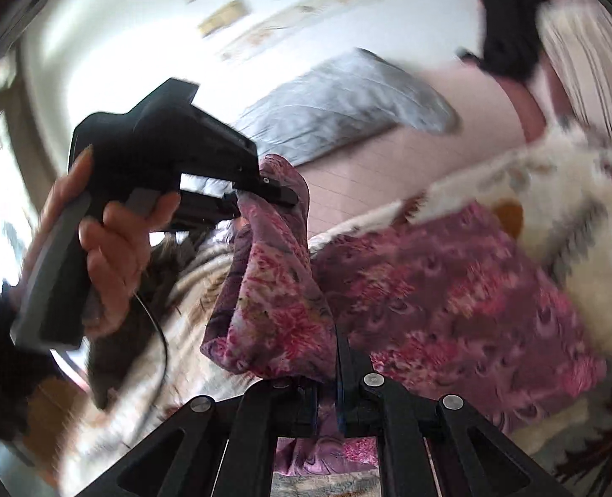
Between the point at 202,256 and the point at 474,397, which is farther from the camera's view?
the point at 202,256

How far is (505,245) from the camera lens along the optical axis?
20.5 cm

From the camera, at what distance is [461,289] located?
197 mm

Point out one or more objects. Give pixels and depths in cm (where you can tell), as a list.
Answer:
- cable (157, 324)
- garment (464, 298): 18.7 cm

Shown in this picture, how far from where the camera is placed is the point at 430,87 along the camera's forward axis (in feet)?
1.361

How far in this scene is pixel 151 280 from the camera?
1.910 feet

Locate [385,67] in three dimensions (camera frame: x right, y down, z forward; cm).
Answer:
(14.6, -35.4, 39.4)

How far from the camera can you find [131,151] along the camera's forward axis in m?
0.112

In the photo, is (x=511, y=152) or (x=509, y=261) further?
(x=511, y=152)

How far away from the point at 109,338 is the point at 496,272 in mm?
678

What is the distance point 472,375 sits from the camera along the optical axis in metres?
0.135

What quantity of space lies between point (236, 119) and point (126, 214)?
627 millimetres

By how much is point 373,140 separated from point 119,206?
0.460 m

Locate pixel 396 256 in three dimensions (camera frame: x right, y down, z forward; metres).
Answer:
(0.101, 0.009, 0.277)

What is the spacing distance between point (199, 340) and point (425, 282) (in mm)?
365

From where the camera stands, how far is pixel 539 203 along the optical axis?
229 millimetres

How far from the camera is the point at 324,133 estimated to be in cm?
42.8

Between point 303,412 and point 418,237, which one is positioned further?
point 418,237
